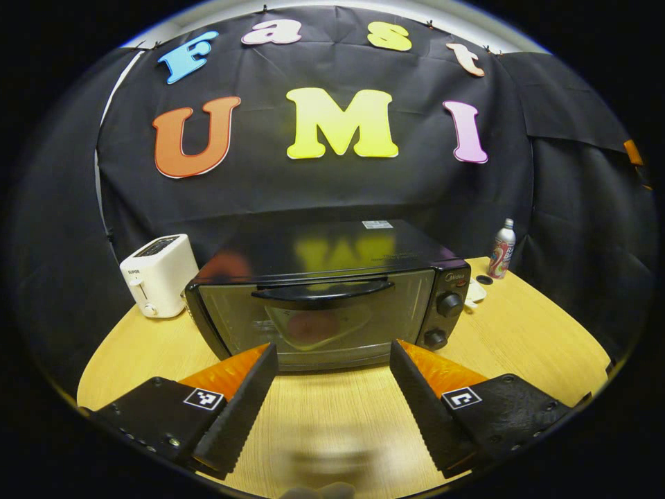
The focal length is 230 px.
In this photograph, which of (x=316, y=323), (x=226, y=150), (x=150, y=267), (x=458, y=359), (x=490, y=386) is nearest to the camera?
(x=490, y=386)

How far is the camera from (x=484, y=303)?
375 millimetres

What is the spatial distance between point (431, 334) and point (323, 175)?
1.605ft

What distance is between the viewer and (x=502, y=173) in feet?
2.016

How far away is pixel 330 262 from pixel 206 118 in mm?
613

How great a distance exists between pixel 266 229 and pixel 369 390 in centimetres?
48.7

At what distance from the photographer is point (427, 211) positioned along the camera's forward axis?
625mm

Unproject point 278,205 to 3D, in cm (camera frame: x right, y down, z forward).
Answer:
(-14.3, -13.2, 55.8)

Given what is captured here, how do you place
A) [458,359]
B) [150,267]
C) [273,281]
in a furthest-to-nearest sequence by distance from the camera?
[150,267]
[458,359]
[273,281]

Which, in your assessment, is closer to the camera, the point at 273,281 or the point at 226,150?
the point at 273,281

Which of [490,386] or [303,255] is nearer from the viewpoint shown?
[490,386]

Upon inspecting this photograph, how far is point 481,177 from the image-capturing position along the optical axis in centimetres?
61.3

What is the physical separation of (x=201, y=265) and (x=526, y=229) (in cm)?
124.4

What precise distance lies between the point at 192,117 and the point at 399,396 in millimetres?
855

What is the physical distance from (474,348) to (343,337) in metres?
0.230

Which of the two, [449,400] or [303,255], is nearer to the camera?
[449,400]

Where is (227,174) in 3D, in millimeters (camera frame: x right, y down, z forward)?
(-279, -226, 511)

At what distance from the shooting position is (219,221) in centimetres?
54.1

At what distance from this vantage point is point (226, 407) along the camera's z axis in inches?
2.35

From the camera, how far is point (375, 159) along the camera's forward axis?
22.10 inches

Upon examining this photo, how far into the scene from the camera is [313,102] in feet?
1.622

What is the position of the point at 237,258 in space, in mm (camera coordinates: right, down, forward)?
(-114, 12, 248)

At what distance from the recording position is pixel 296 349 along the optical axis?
0.234 m
